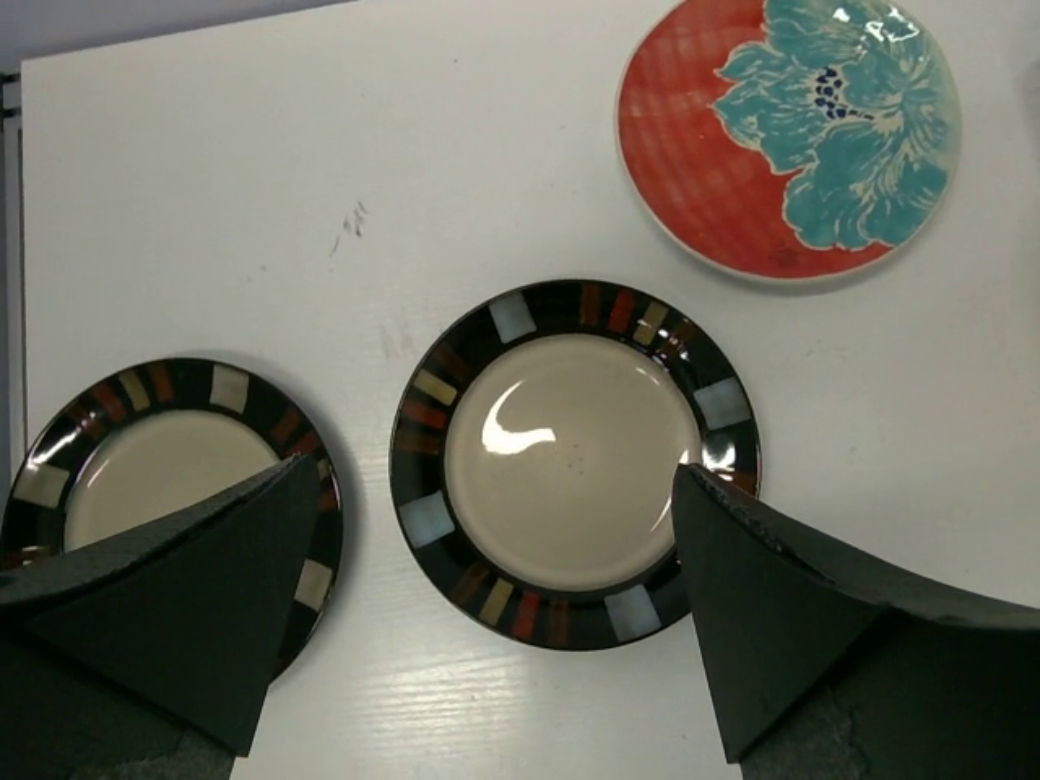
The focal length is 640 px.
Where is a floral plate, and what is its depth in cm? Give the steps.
Position in the image: (788, 129)
Endpoints: (619, 139), (959, 139)
Size in the image = 959 - 619 = 340 px
True size ≈ 21.1 cm
Depth = focal length · true size / size in the image = 640 · 21.1 / 340 = 39.7 cm
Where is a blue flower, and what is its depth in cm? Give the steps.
Position in the image: (842, 98)
Endpoints: (723, 125), (957, 125)
Size in the image = 957 - 723 = 234 px
True size ≈ 14.2 cm
Depth = focal length · true size / size in the image = 640 · 14.2 / 234 = 38.8 cm
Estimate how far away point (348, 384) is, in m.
0.425
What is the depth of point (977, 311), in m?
0.401
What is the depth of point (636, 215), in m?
0.427
